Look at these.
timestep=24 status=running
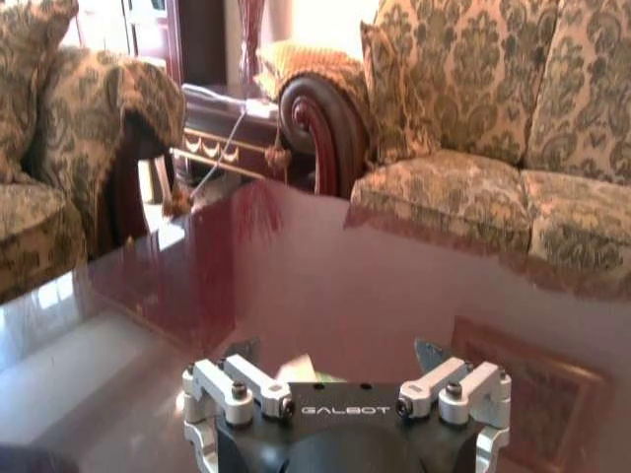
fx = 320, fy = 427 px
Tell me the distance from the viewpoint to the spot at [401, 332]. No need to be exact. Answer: 15 in
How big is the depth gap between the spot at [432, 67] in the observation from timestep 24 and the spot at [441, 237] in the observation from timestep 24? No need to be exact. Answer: 33 in
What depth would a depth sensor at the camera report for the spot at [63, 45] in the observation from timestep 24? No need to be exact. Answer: 34 in
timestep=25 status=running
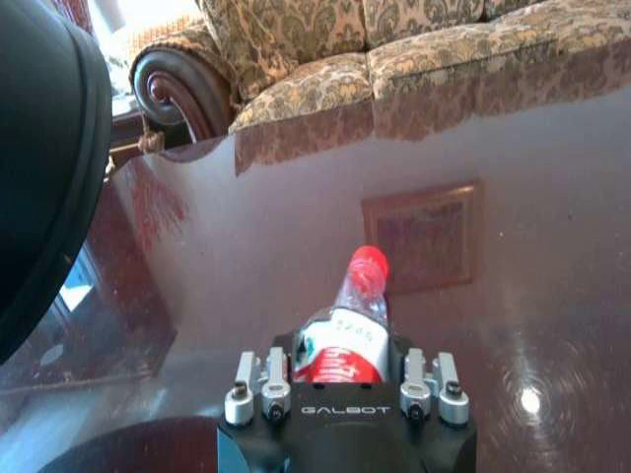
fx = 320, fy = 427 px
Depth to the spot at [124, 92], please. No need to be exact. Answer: 61 in
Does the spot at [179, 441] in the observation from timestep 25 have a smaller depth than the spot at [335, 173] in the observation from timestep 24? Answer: Yes
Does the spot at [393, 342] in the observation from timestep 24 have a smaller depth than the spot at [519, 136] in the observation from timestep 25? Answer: Yes
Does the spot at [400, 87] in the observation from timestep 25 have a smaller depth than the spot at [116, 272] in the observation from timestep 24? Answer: No
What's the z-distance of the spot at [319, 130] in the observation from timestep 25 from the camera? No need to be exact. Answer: 26 in
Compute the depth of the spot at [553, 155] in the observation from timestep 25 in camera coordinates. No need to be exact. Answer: 16 in
